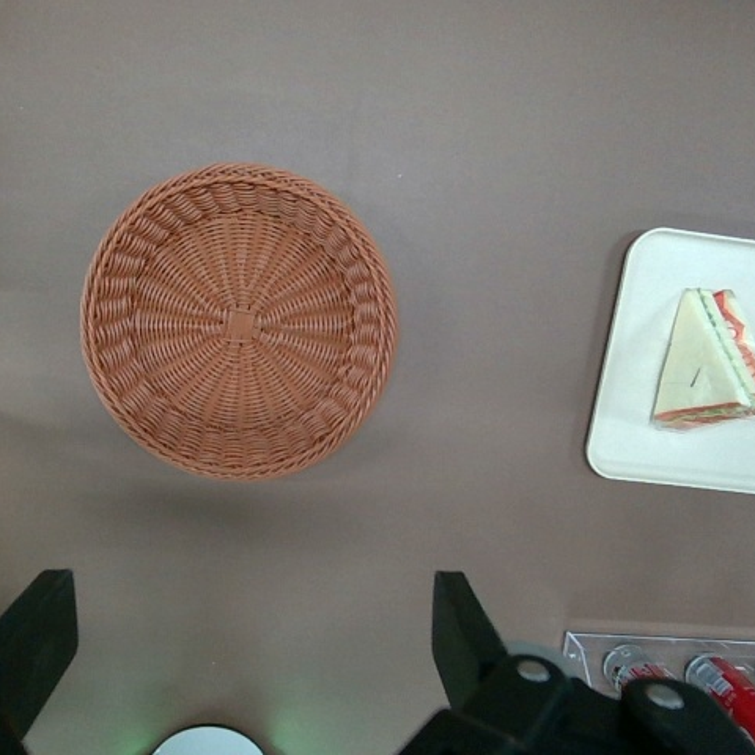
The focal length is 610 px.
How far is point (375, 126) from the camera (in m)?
0.591
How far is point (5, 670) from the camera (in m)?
0.114
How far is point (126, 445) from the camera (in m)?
0.638
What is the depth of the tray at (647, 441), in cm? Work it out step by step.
Physical size ≈ 26.8 cm
Edge pixels: (692, 486), (719, 236)
Size in pixels = √((719 − 692)² + (486 − 236)²) = 251 px
Depth = focal length × physical size / size in pixels = 610 × 26.8 / 251 = 65.1 cm
